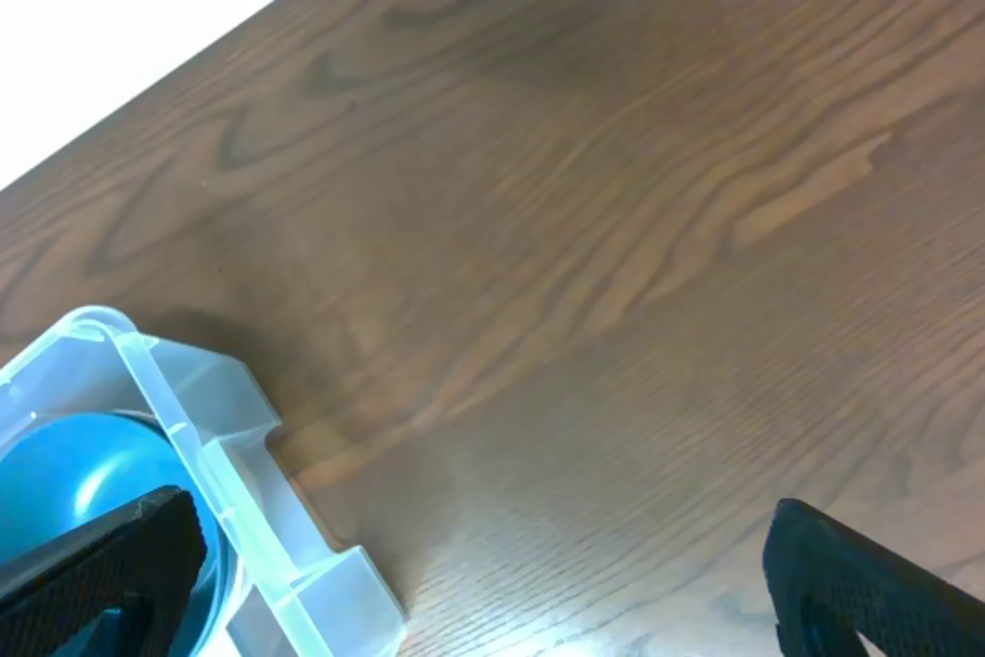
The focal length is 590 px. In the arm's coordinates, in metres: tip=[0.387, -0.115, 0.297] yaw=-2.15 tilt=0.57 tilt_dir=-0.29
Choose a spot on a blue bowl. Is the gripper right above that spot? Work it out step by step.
Blue bowl: pixel (61, 493)
Going straight down, the gripper lands at: (557, 432)
Offset right in the picture ≈ -0.325 m
Offset up in the picture ≈ -0.044 m
Picture right, in the arm's axes = (cos(yaw), sin(yaw)) = (cos(-2.15), sin(-2.15)) = (-0.547, -0.837)
Picture up, in the arm's axes = (-sin(yaw), cos(yaw)) = (0.837, -0.547)
Move = offset right * picture right + offset up * picture up = -0.325 * (-0.547, -0.837) + (-0.044) * (0.837, -0.547) = (0.141, 0.296) m
Goal = tip + move = (0.387, -0.115) + (0.141, 0.296) = (0.528, 0.181) m
Distance to move = sqrt(0.141^2 + 0.296^2) = 0.328 m
Lined up (within 0.02 m)? 0.328 >= 0.02, so no
